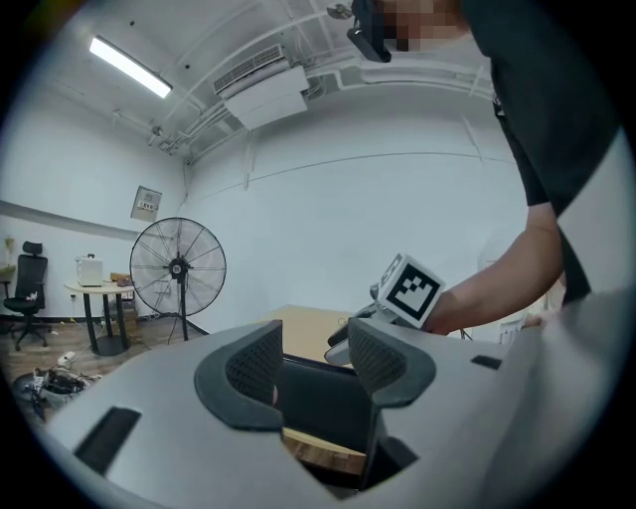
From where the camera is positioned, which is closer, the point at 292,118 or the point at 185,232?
the point at 185,232

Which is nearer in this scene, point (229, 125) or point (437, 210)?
point (437, 210)

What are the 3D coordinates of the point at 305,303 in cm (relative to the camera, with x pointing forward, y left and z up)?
(137.6, 9.7, -50.2)

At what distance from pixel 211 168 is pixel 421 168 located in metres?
3.172

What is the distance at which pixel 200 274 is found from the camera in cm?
106.5

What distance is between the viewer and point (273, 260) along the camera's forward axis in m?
1.538

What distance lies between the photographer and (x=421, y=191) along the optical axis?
3.731 feet

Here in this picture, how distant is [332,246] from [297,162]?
3.503 feet

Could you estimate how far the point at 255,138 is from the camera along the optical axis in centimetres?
190.3

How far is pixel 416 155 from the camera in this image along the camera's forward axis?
3.830 feet

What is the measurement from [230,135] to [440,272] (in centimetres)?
342.2

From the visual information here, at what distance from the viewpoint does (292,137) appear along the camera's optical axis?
1.665 meters

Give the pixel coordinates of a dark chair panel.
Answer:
(323,413)

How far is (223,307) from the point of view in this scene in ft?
5.676

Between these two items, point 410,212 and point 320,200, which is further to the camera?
point 320,200

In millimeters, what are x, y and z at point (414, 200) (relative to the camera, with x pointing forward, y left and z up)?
(1153, -876, 448)

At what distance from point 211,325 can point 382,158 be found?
3.001 metres

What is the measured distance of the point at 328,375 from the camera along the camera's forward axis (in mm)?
224
